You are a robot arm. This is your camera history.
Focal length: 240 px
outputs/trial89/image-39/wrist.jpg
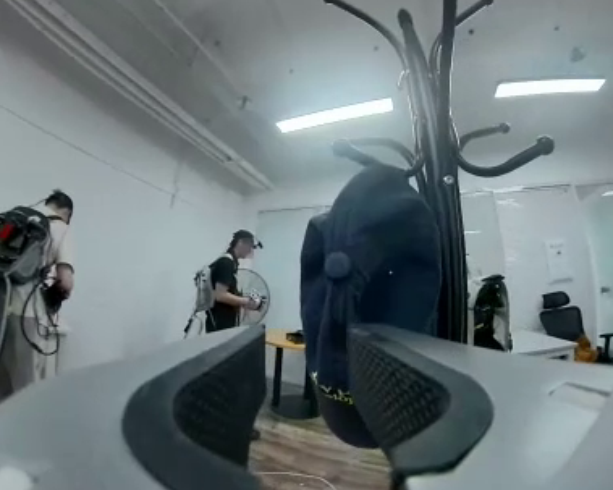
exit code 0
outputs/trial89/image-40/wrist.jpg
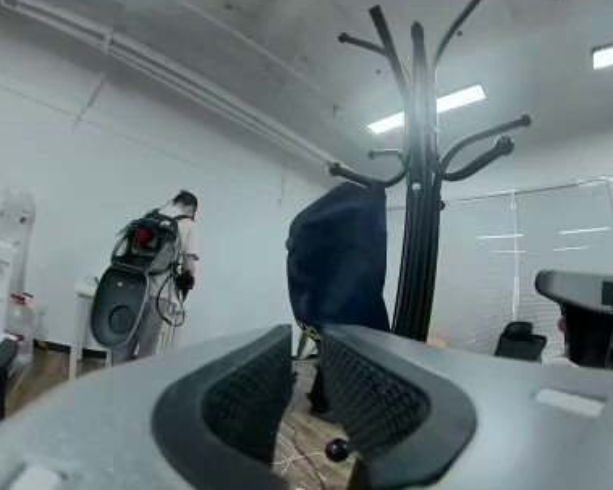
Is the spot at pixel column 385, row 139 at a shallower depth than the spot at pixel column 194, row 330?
No.
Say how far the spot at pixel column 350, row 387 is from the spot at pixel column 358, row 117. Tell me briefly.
approx 4.09 m
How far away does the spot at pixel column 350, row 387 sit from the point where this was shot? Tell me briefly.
0.09 m or so.
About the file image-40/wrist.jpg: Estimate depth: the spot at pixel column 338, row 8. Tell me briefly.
Looks like 1.84 m.
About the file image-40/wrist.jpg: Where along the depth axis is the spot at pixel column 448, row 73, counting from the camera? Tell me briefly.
Close to 2.24 m.
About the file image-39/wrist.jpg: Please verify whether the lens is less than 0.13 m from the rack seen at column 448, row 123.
No.
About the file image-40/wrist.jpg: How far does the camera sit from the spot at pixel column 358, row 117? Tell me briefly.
I'd say 3.51 m.
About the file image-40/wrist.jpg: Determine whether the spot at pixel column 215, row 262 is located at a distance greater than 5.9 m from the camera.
No.
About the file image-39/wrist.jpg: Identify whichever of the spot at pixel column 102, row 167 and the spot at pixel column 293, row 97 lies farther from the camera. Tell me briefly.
The farther one is the spot at pixel column 293, row 97.
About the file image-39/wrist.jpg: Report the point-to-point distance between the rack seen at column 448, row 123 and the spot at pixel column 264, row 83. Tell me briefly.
approx 3.38 m
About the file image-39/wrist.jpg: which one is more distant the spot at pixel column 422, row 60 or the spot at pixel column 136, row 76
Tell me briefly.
the spot at pixel column 136, row 76
